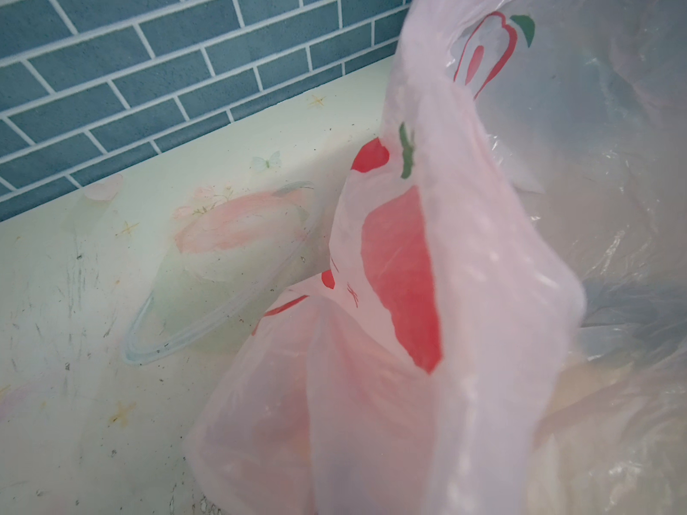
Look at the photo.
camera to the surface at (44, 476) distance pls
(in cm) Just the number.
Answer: 23.7
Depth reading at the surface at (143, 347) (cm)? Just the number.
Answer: 28.9
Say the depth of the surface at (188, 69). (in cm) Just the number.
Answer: 43.1
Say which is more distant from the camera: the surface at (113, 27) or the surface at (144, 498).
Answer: surface at (113, 27)
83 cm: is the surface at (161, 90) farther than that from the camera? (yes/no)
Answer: no
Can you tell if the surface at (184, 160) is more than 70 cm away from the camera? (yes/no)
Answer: no
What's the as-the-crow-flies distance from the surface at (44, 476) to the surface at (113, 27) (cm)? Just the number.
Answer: 44.4
